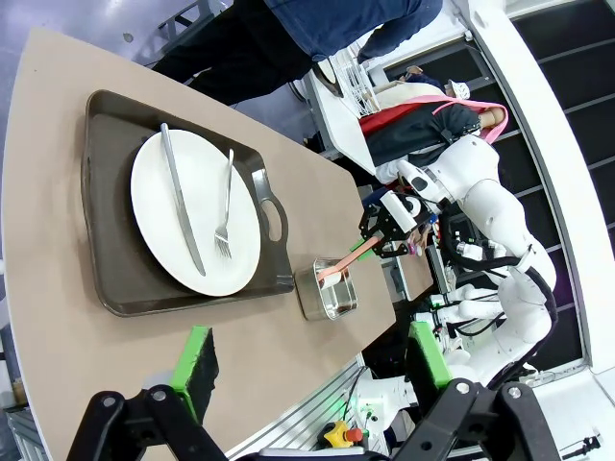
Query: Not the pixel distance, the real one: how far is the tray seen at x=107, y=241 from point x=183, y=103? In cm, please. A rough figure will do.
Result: about 31 cm
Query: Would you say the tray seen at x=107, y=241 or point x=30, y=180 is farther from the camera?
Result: the tray seen at x=107, y=241
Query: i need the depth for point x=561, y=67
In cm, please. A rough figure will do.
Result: about 326 cm
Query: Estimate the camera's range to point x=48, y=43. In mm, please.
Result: about 320 mm
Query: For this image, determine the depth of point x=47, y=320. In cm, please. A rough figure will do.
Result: about 26 cm
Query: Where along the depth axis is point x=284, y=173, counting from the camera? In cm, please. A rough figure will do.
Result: about 82 cm
